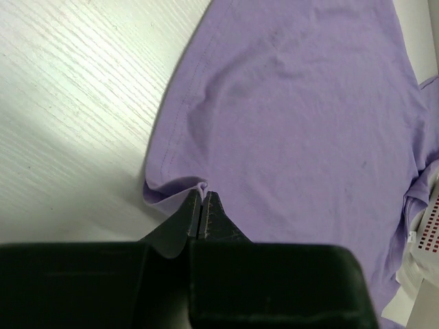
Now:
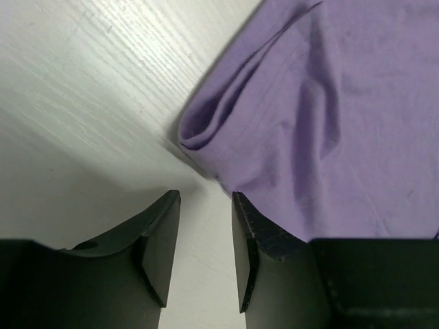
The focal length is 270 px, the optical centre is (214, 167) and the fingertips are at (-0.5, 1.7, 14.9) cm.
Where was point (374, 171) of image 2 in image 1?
[324, 141]
